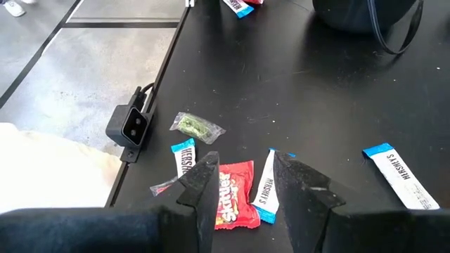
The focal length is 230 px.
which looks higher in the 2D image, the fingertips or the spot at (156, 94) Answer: the spot at (156, 94)
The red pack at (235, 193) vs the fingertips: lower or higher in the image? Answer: lower
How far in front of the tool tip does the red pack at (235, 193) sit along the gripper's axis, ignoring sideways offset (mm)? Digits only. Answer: 125
